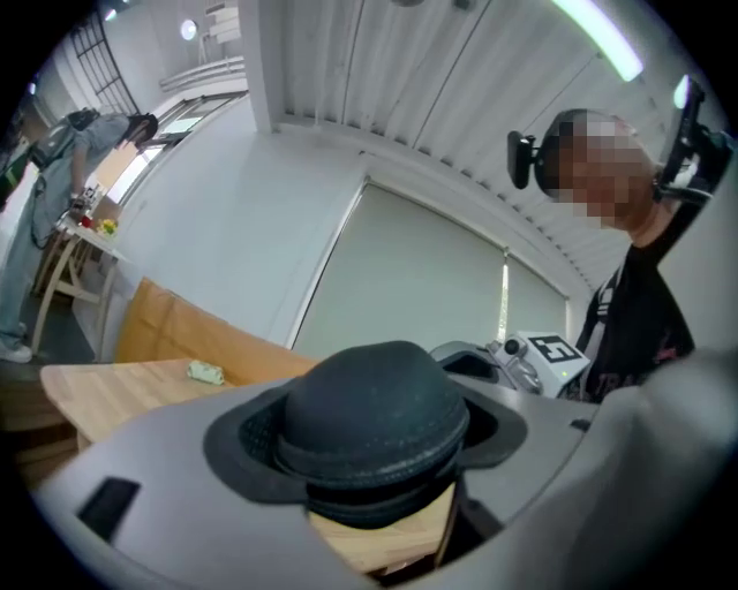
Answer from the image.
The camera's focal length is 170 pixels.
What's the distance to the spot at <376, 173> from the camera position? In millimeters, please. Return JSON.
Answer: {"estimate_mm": 1361}
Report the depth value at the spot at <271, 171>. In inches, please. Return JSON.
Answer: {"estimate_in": 41.5}
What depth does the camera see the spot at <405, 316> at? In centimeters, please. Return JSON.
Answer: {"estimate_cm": 118.0}
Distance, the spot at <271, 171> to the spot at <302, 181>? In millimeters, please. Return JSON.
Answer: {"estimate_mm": 289}
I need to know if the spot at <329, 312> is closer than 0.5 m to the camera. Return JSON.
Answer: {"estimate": false}
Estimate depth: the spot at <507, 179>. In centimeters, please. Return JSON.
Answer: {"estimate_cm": 118.7}
